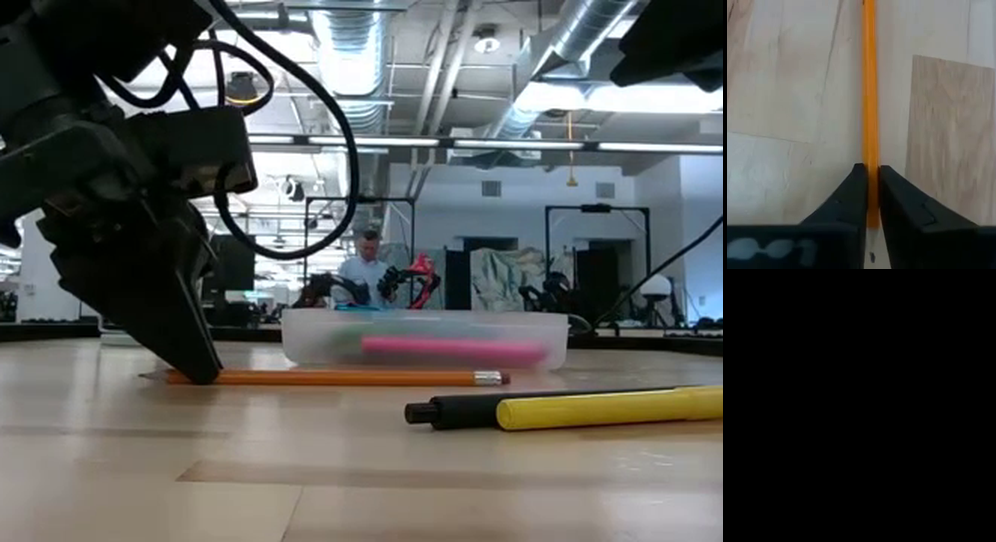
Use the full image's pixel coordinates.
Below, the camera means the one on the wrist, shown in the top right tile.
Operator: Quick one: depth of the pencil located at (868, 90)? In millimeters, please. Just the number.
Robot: 98
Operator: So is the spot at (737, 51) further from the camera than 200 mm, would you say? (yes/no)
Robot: no
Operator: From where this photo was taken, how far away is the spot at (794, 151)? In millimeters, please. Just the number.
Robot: 90
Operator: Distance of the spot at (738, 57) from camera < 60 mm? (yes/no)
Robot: no
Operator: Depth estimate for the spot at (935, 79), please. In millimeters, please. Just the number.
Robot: 102
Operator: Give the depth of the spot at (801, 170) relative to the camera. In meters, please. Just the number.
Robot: 0.090
